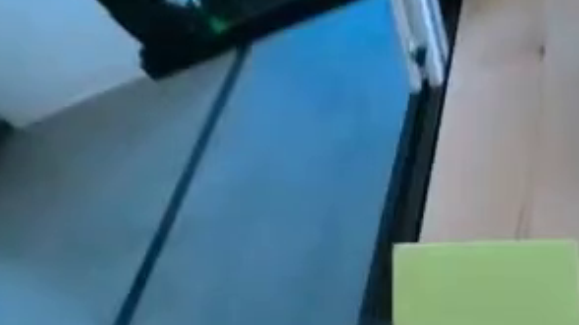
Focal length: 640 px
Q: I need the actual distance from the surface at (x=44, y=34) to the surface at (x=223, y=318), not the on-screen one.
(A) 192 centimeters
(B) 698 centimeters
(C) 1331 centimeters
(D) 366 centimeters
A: A
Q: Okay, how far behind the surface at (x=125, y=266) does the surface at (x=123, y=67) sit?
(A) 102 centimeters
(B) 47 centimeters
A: A
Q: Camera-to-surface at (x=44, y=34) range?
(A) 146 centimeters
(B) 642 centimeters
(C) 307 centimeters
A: C
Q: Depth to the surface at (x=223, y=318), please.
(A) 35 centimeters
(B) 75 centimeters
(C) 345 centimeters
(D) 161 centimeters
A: D
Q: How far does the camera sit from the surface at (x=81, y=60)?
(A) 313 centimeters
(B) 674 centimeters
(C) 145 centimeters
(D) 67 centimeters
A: A
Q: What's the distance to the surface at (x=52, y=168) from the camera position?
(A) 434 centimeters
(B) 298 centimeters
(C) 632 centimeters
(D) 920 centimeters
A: B
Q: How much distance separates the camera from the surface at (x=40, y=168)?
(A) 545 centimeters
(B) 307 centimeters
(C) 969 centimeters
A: B
